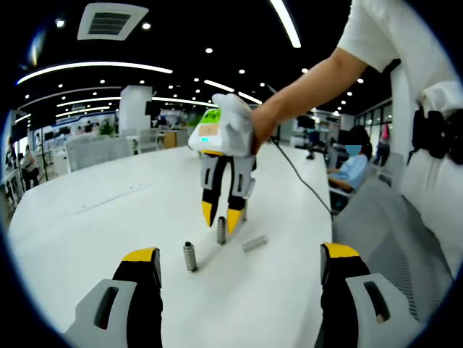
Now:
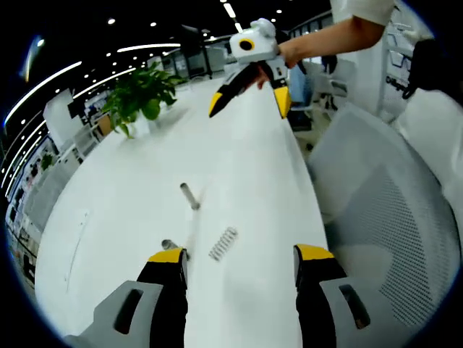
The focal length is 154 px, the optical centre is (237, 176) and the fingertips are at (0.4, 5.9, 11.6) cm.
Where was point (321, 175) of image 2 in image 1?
[345, 239]
